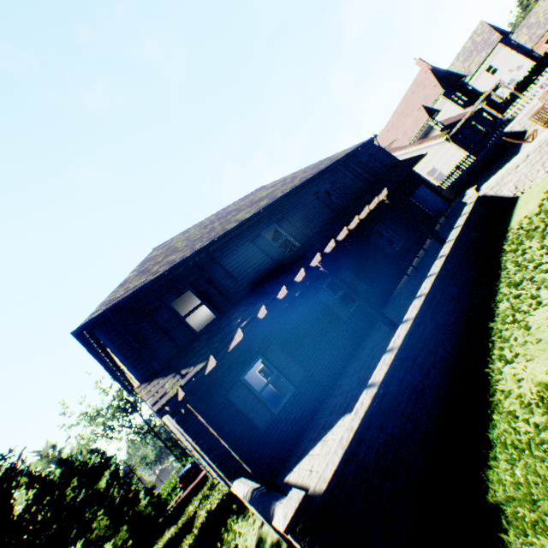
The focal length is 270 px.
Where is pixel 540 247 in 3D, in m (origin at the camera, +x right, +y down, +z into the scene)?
(5.00, -0.49, 5.14)

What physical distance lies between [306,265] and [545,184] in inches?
273

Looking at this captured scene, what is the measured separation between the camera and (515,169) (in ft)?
25.6

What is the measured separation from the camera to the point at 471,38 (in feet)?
136

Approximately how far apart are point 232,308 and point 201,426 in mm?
3702

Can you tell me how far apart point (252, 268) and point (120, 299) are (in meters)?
4.75

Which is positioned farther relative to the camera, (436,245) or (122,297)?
(436,245)

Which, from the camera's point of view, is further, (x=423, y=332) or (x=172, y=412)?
(x=172, y=412)

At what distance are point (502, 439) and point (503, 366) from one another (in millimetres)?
1143

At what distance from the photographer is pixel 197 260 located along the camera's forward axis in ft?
34.6

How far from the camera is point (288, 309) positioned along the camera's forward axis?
10438mm

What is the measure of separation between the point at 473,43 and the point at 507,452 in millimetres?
59175

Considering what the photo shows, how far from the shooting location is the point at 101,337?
821 cm

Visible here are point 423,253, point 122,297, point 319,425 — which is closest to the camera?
point 319,425

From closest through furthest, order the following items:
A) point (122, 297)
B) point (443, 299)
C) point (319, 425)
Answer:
point (443, 299)
point (319, 425)
point (122, 297)

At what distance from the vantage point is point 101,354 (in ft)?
32.2

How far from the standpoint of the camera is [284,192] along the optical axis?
1404 cm

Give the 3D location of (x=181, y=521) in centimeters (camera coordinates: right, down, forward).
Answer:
(-532, 1414, 1568)

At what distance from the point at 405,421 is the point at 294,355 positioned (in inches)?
221

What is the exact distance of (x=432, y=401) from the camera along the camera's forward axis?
446 cm

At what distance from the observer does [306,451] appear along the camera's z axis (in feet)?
23.3

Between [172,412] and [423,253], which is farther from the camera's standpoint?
[423,253]

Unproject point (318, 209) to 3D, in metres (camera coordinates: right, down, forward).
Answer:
(2.31, -3.33, 14.10)
